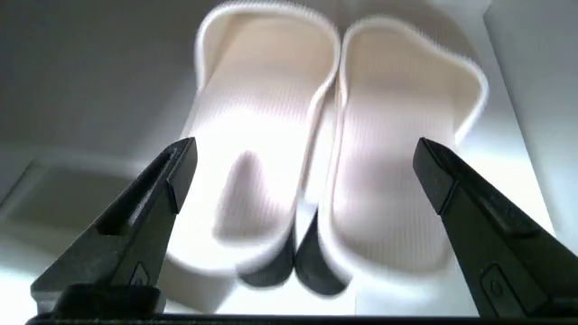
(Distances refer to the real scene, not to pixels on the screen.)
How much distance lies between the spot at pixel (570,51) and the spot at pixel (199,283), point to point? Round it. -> roughly 42 cm
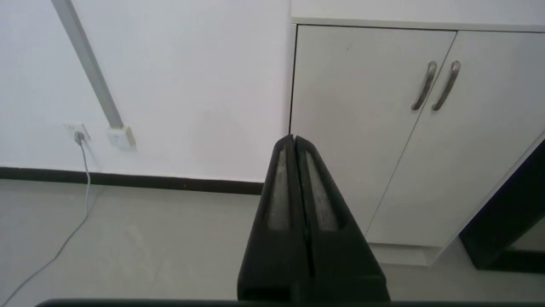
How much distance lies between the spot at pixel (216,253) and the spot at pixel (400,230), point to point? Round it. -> roughly 57 cm
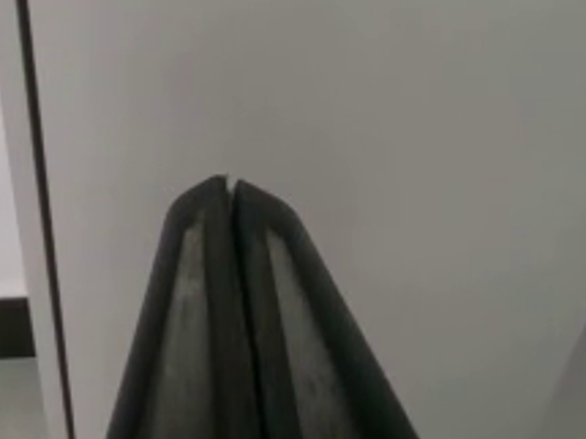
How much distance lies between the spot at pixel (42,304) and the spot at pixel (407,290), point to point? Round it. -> roughly 14 cm
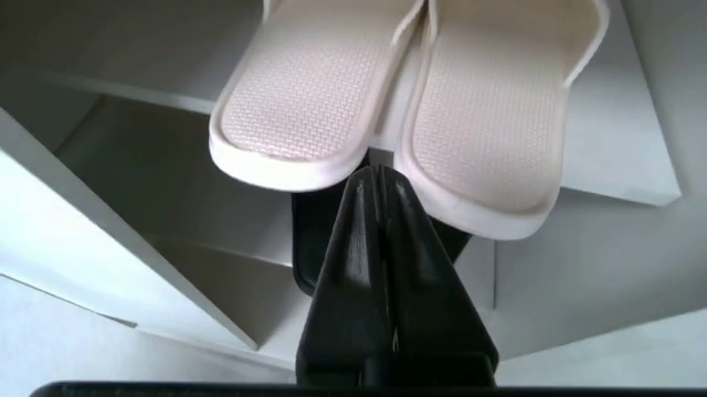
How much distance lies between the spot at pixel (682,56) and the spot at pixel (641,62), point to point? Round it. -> roughly 4 cm
